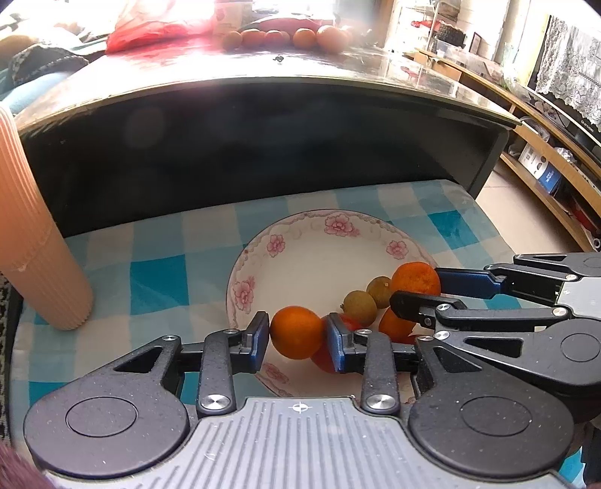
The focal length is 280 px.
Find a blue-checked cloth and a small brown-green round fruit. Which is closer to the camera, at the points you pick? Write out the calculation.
Blue-checked cloth: pixel (159, 274), depth ≈ 23.4 cm
Small brown-green round fruit: pixel (360, 306), depth ≈ 20.7 cm
Comparison: 20.7 < 23.4
Answer: small brown-green round fruit
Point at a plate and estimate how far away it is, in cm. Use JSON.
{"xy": [310, 258], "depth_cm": 25.2}
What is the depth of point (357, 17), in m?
1.953
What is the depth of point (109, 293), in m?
0.213
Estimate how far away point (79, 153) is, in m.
0.177
